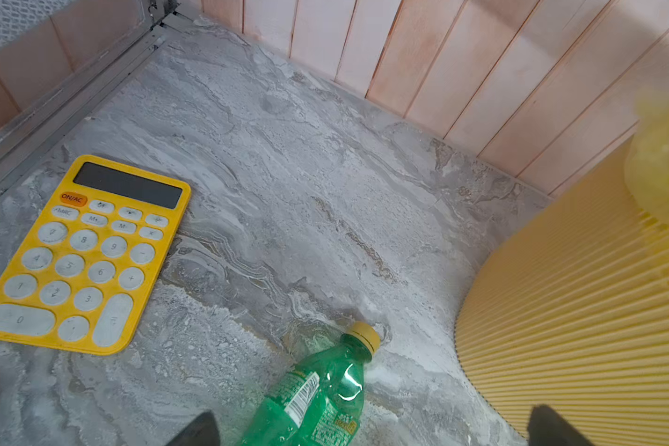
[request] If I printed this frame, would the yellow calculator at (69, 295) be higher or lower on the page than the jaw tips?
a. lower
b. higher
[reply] b
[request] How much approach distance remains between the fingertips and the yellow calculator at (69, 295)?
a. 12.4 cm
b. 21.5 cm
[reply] a
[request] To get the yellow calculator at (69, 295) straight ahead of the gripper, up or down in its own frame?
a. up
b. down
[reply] b
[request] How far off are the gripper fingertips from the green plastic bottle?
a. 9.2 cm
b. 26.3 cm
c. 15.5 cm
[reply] c
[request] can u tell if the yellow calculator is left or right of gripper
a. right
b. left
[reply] b
